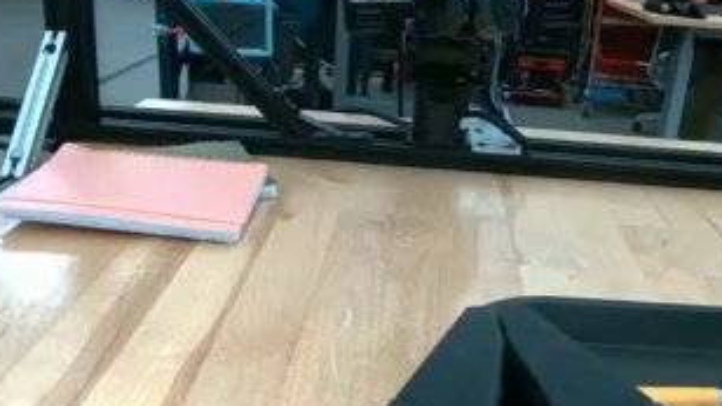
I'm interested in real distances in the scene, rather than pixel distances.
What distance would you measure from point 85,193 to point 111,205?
0.034 m

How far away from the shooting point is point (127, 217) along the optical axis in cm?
56.4

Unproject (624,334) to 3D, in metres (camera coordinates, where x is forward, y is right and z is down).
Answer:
(0.436, 0.155, 0.077)

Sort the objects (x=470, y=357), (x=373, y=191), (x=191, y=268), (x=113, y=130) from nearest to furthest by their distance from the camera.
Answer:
(x=470, y=357)
(x=191, y=268)
(x=373, y=191)
(x=113, y=130)

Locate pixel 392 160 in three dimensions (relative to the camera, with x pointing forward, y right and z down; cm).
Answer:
(74.3, 3.2, -4.1)

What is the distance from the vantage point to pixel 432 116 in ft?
2.433

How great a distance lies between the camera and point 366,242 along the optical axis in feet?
1.864

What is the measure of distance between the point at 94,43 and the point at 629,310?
559 mm

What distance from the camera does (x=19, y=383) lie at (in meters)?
0.392

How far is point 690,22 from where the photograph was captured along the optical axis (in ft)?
9.338

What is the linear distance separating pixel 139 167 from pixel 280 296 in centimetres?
23.0

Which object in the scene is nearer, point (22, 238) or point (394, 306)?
point (394, 306)

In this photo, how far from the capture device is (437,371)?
82 mm

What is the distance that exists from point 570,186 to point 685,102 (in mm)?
2711

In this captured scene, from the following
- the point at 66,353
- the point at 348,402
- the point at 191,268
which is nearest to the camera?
the point at 348,402

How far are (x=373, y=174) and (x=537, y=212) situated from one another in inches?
6.20

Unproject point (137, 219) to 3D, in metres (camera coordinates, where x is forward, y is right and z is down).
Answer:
(0.561, -0.159, 0.012)

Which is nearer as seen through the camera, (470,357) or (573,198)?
(470,357)

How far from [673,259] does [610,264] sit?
5.4 centimetres

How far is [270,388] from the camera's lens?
15.59 inches

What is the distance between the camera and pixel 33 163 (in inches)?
26.79

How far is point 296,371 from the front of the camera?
1.347 feet

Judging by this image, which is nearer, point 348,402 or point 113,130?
point 348,402
